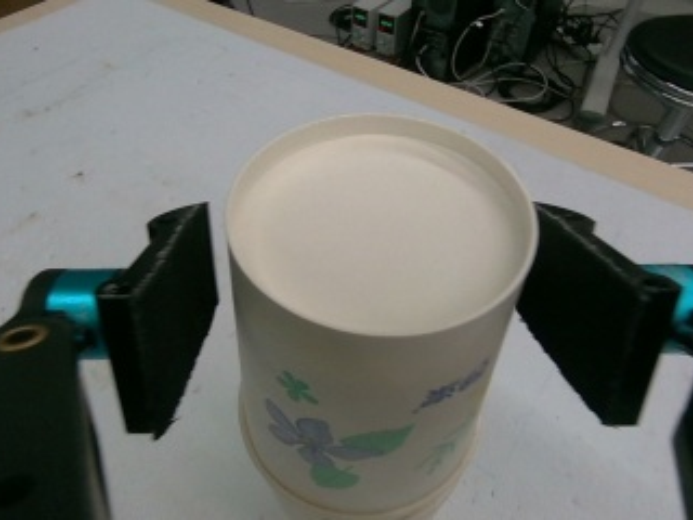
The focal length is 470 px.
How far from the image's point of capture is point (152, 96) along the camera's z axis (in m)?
0.45

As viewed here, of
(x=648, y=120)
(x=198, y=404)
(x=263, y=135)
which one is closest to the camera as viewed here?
(x=198, y=404)

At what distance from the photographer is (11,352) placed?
6.2 cm

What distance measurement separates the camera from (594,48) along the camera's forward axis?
5.660 feet

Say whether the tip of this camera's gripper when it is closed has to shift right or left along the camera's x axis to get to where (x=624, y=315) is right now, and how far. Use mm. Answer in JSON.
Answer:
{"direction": "right", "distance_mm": 41}

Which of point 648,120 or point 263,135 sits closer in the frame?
point 263,135

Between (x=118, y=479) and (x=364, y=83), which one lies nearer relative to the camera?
(x=118, y=479)

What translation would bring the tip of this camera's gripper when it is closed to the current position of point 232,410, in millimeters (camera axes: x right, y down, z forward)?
(-65, 75, 139)

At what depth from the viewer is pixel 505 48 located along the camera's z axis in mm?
1674

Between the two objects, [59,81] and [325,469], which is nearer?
[325,469]

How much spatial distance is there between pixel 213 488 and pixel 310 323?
19.1 centimetres

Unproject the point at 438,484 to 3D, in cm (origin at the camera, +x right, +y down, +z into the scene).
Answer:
(2.4, 5.8, 12.2)

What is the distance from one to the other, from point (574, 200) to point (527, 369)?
0.15 metres

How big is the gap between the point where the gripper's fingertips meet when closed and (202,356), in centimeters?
18.8

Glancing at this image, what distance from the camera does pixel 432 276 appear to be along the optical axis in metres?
0.09

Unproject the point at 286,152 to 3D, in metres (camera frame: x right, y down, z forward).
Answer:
(-0.013, -0.024, 0.105)

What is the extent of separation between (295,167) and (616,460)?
234 mm

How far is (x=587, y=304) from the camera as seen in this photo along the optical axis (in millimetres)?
86

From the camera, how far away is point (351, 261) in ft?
0.29

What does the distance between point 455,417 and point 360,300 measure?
0.04 meters

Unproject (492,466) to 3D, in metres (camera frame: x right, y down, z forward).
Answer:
(0.072, 0.103, 0.236)

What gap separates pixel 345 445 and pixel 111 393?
0.21 meters

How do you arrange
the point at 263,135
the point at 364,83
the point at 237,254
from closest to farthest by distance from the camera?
the point at 237,254 < the point at 263,135 < the point at 364,83

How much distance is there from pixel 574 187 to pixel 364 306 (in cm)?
33.5

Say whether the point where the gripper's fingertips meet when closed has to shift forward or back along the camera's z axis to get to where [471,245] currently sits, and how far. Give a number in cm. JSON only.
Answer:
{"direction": "back", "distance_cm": 2.1}

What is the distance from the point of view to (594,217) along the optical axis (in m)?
0.34

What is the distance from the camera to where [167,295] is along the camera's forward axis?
81 mm
